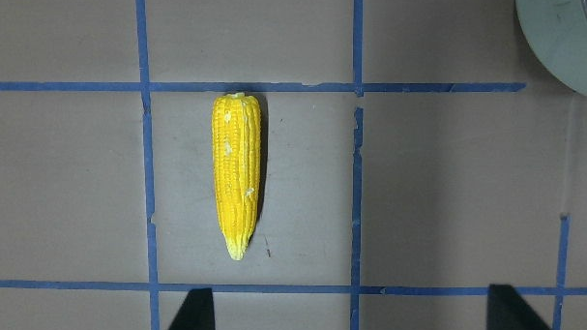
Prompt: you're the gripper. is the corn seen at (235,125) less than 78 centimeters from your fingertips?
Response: Yes.

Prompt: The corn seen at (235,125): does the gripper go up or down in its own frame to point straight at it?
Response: Up.

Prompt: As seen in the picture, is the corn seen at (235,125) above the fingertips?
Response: Yes.

